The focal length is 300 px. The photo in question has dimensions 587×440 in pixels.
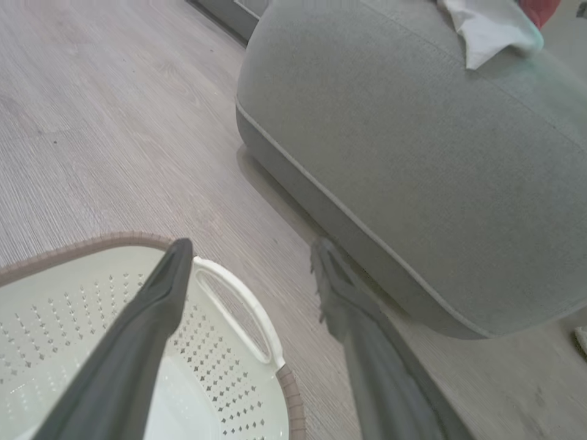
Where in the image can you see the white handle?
(238, 305)

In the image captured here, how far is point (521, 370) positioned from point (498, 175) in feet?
1.54

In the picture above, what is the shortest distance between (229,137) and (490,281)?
54.1cm

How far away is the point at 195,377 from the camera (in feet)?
1.07

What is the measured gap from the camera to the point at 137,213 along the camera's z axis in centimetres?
44.4

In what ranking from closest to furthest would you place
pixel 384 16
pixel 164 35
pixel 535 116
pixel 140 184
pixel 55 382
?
pixel 55 382, pixel 535 116, pixel 384 16, pixel 140 184, pixel 164 35

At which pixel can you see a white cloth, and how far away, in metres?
(488, 27), 0.329 metres

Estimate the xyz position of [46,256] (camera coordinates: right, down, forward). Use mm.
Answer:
(-190, 29, 208)

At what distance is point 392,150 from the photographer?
39.3 centimetres

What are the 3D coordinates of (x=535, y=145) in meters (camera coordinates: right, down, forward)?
(0.244, -0.075, 0.318)

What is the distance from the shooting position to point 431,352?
53.0 centimetres

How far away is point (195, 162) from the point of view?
568 mm

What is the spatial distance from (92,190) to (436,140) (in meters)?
0.49

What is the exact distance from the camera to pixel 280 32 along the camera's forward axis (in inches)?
16.81

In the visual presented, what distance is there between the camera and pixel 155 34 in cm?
83.5

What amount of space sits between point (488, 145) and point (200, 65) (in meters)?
0.78

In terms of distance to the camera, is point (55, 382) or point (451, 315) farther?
point (451, 315)

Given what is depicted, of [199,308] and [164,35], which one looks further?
[164,35]

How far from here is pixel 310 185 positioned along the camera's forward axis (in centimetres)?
49.5
